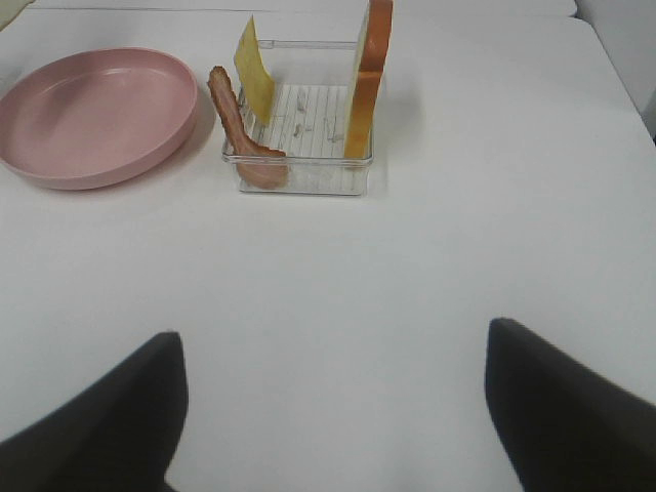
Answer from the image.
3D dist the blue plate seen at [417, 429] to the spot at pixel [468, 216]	blue plate not found
